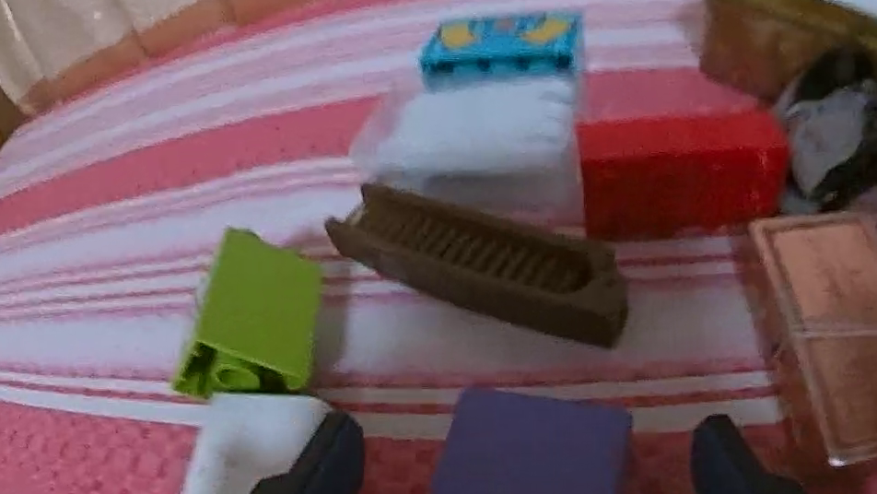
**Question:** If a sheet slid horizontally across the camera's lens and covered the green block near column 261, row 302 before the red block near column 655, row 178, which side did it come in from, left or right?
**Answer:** Left.

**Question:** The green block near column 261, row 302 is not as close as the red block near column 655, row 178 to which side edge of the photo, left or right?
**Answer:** Right.

